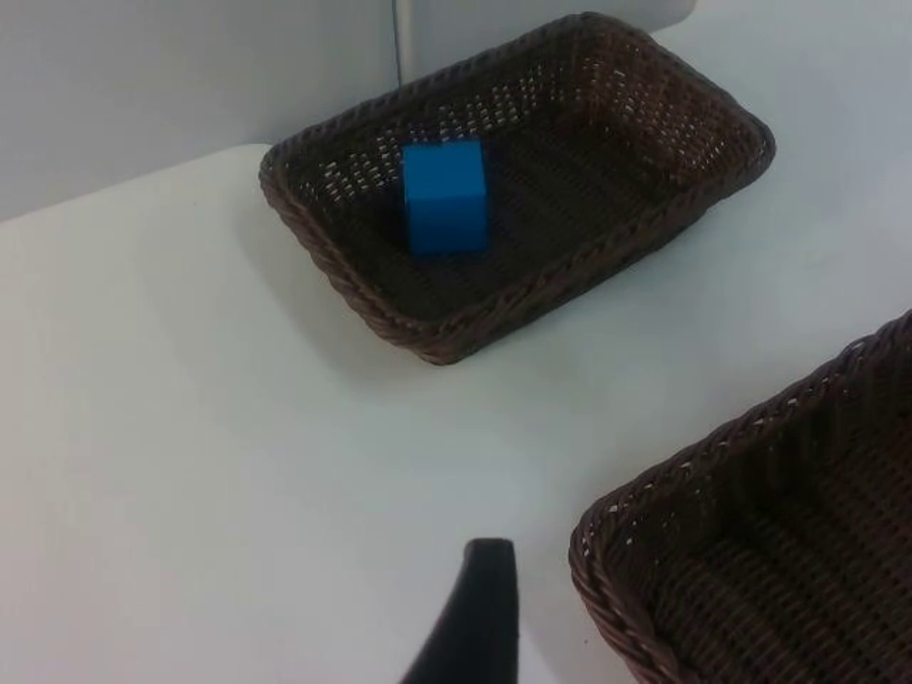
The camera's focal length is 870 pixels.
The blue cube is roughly 5.1 centimeters across.
